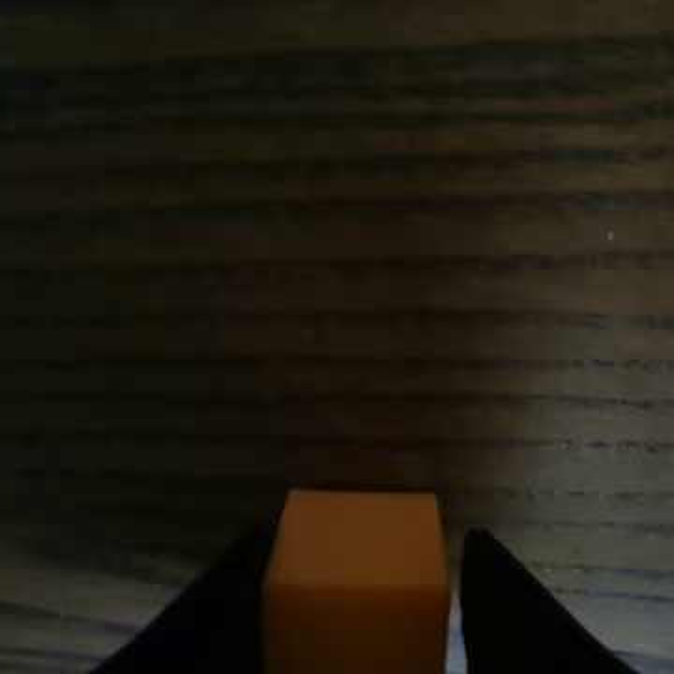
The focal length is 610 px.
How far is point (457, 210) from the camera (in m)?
0.09
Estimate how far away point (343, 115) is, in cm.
9.0
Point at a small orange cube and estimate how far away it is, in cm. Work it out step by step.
Position in the image: (356, 586)
Edges: (264, 582), (448, 582)
Apparent size = 448 - 264 = 184 px
True size ≈ 2.5 cm
Depth = focal length · true size / apparent size = 610 · 2.5 / 184 = 8.3 cm
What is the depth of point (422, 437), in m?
0.10
